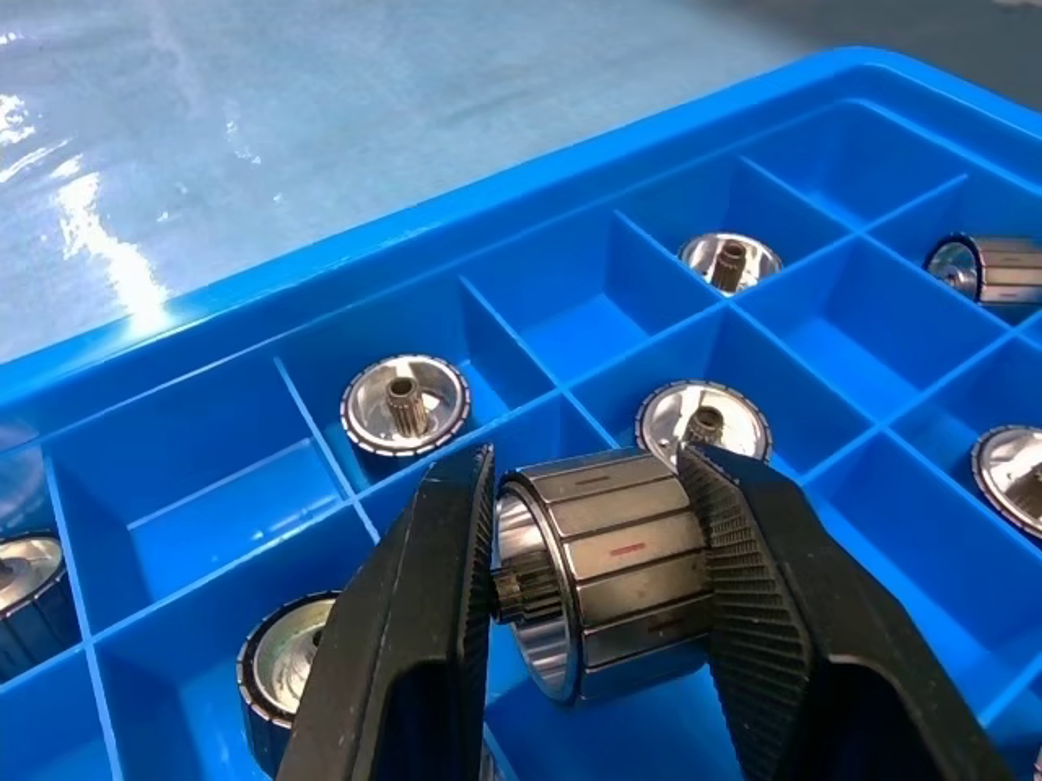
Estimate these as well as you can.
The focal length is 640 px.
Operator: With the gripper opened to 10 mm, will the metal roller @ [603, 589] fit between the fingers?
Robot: no
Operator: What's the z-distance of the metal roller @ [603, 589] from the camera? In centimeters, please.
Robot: about 7.9 cm
